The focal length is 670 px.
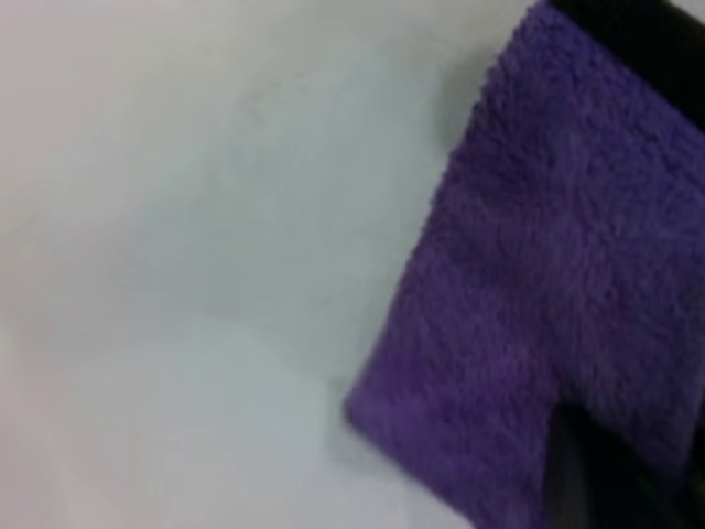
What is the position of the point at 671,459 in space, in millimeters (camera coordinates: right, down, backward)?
(54, 31, -113)

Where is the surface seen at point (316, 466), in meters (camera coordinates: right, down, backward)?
(-0.008, 0.052, -0.178)

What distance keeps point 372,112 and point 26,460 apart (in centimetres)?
13.9

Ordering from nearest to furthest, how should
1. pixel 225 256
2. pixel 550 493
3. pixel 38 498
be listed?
pixel 550 493
pixel 225 256
pixel 38 498

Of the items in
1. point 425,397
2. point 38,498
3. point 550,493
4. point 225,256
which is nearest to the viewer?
point 550,493

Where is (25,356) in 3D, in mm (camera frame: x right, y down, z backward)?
(-90, 24, -191)

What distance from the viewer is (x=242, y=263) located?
6.88 inches

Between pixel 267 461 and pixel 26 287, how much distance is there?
82mm

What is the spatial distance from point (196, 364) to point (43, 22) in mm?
98

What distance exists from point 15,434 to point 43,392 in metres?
0.02

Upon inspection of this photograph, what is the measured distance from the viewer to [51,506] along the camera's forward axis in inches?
7.70

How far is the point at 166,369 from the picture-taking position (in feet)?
0.60

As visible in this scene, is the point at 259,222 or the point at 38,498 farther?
the point at 38,498

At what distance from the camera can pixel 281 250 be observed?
0.565ft

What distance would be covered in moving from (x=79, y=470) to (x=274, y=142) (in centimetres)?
10.9

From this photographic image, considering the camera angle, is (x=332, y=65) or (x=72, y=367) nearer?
(x=332, y=65)

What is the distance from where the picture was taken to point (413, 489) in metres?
0.17

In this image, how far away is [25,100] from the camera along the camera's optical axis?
18.1 centimetres

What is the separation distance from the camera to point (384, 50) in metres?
0.16

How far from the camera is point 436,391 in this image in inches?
5.94

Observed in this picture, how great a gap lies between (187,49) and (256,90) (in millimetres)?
21

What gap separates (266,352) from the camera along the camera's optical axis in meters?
0.18
